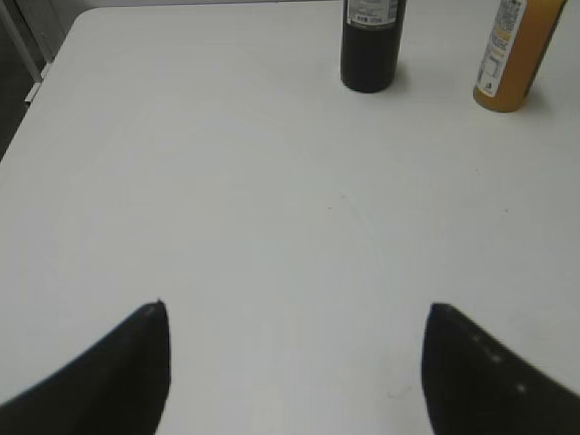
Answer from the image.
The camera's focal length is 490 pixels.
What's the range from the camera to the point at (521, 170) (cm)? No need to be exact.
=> About 42 cm.
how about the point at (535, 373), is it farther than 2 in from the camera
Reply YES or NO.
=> YES.
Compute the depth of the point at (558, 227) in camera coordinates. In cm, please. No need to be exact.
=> About 39 cm.
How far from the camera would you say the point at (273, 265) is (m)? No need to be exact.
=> About 0.37 m.
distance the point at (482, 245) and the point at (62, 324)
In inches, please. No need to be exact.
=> About 12 in.
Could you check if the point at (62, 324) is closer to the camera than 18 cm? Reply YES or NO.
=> NO.
